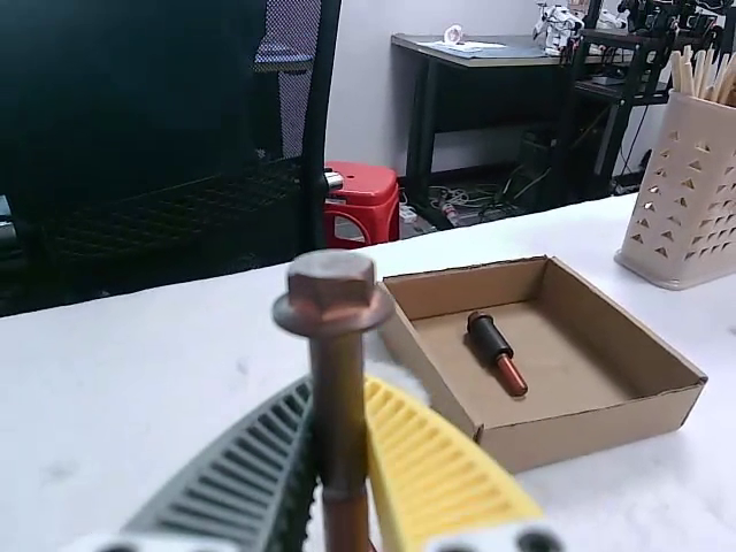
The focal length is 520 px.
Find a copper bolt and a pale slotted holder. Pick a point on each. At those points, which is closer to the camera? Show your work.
Copper bolt: at (331, 297), depth ≈ 9.2 cm
Pale slotted holder: at (684, 185), depth ≈ 43.3 cm
Comparison: 9.2 < 43.3
Answer: copper bolt
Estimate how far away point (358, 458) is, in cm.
10.7
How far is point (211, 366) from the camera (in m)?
0.370
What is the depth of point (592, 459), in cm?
30.2
